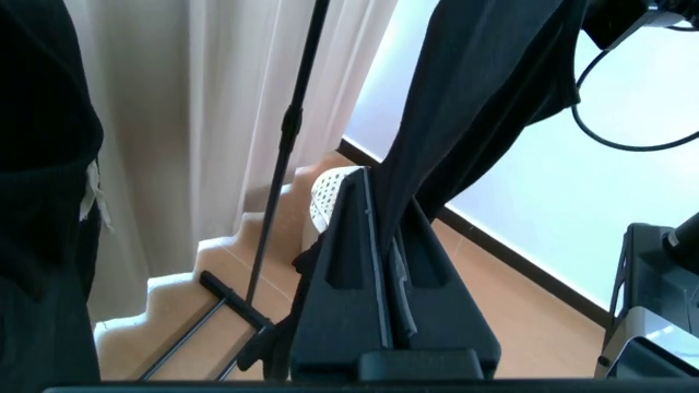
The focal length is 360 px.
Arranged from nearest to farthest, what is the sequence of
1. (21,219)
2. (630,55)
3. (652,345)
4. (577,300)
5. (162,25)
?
(21,219), (652,345), (162,25), (630,55), (577,300)

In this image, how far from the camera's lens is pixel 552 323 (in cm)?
151.4

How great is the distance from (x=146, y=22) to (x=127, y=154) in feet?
0.942

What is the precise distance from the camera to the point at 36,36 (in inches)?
9.80

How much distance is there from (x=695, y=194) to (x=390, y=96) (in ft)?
3.744

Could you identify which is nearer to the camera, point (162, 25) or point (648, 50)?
point (162, 25)

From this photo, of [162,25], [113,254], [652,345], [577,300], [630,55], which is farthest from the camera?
[577,300]

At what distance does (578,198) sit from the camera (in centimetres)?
135.0

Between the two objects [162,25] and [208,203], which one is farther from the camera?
[208,203]

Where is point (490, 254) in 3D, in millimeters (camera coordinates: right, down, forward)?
(694, 279, 1698)

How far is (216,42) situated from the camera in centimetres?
69.4

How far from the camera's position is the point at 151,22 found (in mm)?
558

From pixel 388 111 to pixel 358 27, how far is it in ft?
1.609

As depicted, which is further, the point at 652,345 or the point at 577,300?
the point at 577,300

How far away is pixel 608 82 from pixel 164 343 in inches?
63.48

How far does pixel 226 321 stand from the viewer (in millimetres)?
1146

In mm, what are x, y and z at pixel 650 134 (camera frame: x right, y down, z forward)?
(981, -201, 1129)

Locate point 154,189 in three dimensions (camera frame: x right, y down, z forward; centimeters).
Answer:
(-45.8, -1.8, 83.6)

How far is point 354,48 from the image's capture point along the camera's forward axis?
1288mm

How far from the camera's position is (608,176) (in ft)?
4.117

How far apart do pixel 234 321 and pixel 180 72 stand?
0.817 meters

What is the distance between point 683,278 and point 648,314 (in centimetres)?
11.2

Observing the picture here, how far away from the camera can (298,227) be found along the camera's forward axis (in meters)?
1.488
